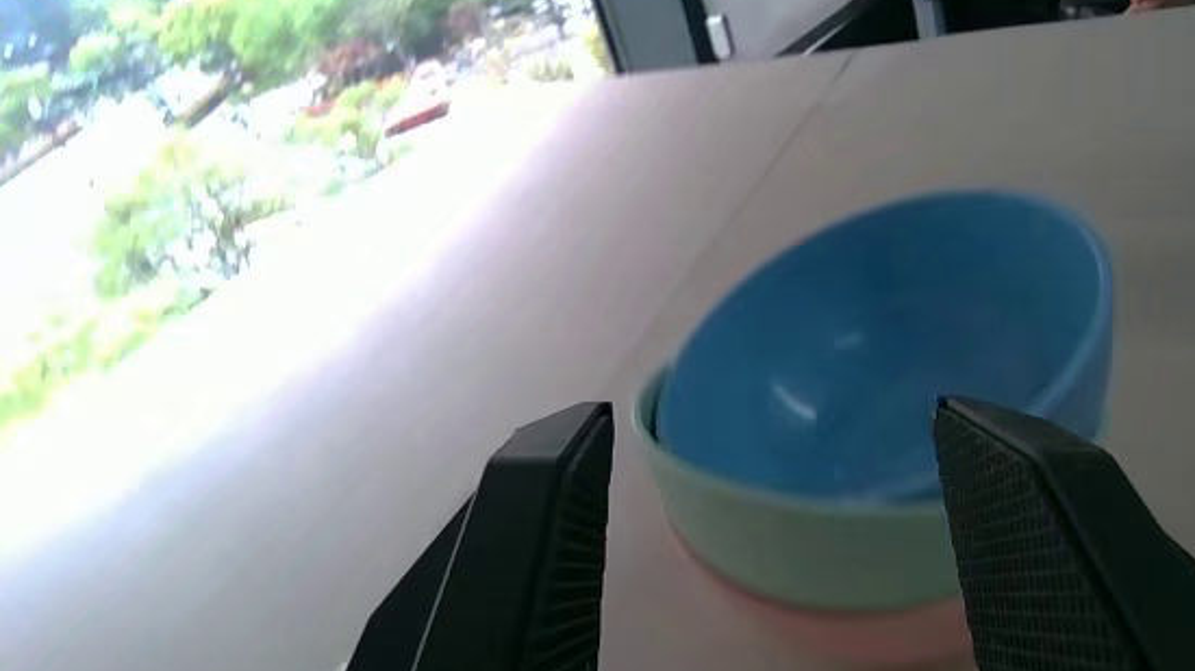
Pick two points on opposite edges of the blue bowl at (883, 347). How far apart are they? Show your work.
Physical size ≈ 11.7 cm
Endpoints: (685, 347), (1111, 347)
Size in pixels = 1111 - 685 = 426 px
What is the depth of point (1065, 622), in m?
0.068
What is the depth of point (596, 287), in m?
0.463
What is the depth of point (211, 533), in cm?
38.3
